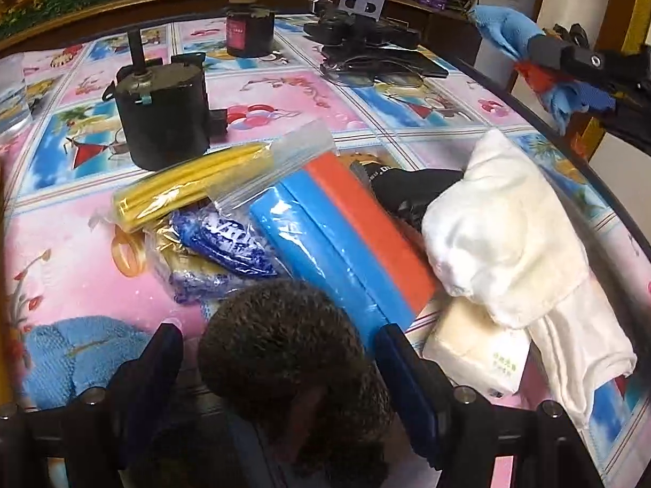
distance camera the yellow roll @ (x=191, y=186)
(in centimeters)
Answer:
15.4 cm
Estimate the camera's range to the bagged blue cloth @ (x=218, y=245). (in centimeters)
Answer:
13.7 cm
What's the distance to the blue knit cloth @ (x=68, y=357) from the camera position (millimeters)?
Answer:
103 mm
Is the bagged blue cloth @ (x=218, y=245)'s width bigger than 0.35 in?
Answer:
Yes
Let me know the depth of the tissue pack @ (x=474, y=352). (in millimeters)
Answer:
119 mm
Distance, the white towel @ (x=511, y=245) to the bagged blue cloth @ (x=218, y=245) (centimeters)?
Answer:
12.5 cm
